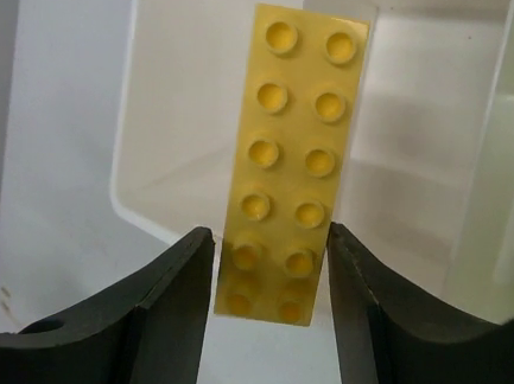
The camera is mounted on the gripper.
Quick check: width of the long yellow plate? 31 mm
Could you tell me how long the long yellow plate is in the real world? 91 mm
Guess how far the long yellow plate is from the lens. 131 mm
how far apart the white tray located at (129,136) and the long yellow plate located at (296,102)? 143 mm
